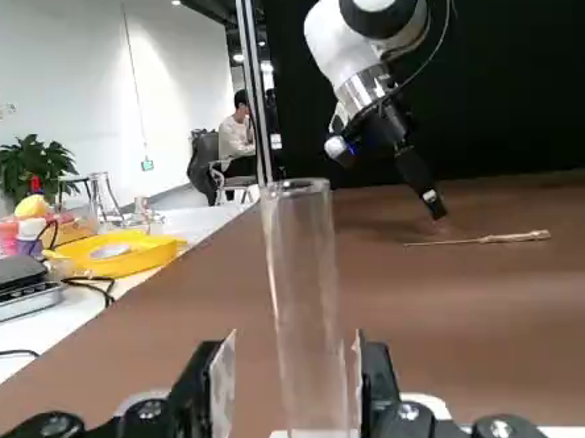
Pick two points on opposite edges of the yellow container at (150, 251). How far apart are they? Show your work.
Real span ≈ 16.3 cm
Opposite edges: (75, 264), (181, 239)
Apparent span = √((181 - 75)² + (264 - 239)²) = 109 px
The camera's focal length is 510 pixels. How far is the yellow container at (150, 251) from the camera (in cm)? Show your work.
Depth = focal length · real span / apparent span = 510 · 16.3 / 109 = 76.3 cm
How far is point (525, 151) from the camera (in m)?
1.289
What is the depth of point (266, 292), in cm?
60.0
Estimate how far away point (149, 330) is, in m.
0.522
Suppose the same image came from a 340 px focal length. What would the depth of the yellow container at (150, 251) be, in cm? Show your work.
Depth = focal length · real span / apparent span = 340 · 16.3 / 109 = 50.8 cm
